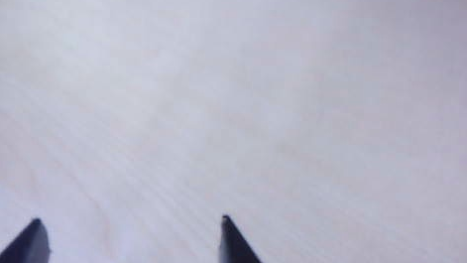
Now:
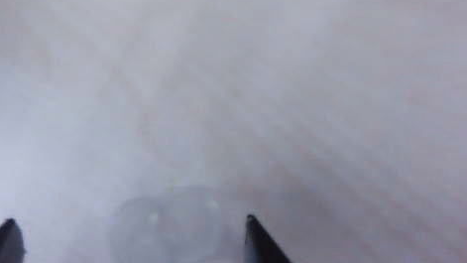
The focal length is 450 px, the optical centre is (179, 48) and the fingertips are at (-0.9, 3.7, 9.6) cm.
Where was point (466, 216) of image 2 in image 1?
out of view
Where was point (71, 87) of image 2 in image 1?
[51, 206]
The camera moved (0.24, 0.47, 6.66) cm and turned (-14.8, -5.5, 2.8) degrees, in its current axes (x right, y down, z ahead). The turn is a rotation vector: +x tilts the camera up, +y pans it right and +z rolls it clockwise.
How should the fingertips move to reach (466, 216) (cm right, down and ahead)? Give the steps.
Same point in image 1: out of view, so can't triangulate
Estimated depth: about 11.0 cm
Right of the camera = (x - centre x) * depth / focal length = (466 - 179) * 11.0 / 450 = 7.0 cm
Down from the camera = (y - centre y) * depth / focal length = (216 - 48) * 11.0 / 450 = 4.1 cm
From the fingertips = (right, down, depth) - fingertips = (7.0, 4.1, 11.0) - (-0.9, 3.7, 9.6) = (7.9, 0.4, 1.4) cm
Between the fingers? no
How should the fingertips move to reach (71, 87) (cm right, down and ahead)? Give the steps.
Same point in image 1: (51, 206)
Lens distortion: small
With the camera's turn undone = (51, 206) rotated by (14.8, 5.5, -2.8) degrees = (107, 86)
Shift in x = 107 - 71 = 36 px
Pixels from centre = 107 - 179 = -72 px
Depth = (focal length * move right - pixels from centre * move ahead) / shift = (450 * 0.24 - (-72) * 6.66) / 36 = (108 - (-479.52)) / 36 = 587.52 / 36 = 16.3 cm
Right of the camera = (x - centre x) * depth / focal length = (71 - 179) * 16.3 / 450 = -3.9 cm
Down from the camera = (y - centre y) * depth / focal length = (87 - 48) * 16.3 / 450 = 1.4 cm
From the fingertips = (right, down, depth) - fingertips = (-3.9, 1.4, 16.3) - (-0.9, 3.7, 9.6) = (-3.0, -2.3, 6.7) cm
Between the fingers? no
